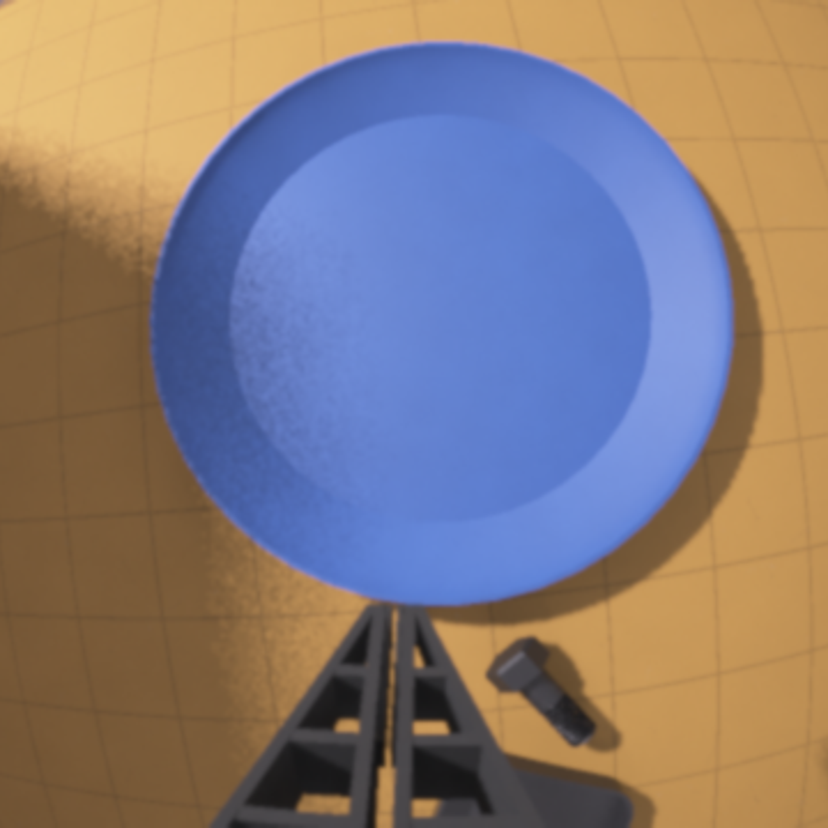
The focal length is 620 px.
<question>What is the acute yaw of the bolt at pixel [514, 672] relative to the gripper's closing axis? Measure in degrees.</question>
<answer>Around 49°.</answer>
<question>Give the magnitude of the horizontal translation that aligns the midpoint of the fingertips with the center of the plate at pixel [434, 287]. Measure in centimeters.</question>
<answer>Around 10.1 cm.</answer>
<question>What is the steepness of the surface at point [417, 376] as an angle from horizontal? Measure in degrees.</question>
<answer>Around 0°.</answer>
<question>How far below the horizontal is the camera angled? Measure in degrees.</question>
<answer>Around 83°.</answer>
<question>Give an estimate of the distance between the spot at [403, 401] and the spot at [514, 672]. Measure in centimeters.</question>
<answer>Around 12.8 cm.</answer>
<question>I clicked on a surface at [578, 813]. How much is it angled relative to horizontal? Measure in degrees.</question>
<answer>Around 0°.</answer>
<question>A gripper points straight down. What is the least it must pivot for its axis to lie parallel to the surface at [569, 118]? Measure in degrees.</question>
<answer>Around 58°.</answer>
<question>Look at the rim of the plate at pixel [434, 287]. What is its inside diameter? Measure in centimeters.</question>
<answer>Around 26.1 cm.</answer>
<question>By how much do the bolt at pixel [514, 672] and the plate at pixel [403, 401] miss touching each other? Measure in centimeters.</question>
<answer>Around 2.5 cm.</answer>
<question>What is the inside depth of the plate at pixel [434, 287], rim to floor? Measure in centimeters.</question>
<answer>Around 2.1 cm.</answer>
